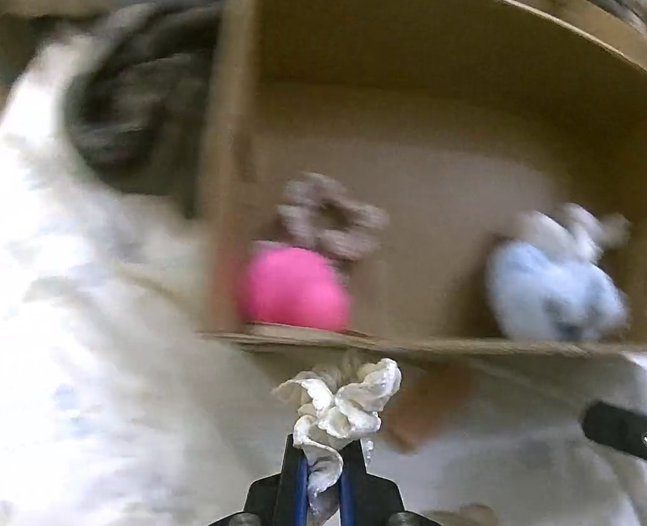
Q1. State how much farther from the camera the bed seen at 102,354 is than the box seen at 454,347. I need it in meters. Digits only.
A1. 0.064

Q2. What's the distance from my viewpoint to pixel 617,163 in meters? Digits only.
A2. 0.246

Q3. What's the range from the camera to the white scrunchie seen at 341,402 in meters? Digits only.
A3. 0.109

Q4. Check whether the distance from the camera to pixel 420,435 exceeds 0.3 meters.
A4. No

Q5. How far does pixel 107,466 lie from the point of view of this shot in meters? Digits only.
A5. 0.161

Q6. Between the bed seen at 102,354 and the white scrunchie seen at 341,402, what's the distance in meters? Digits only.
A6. 0.148

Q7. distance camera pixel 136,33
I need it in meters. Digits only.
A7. 0.224

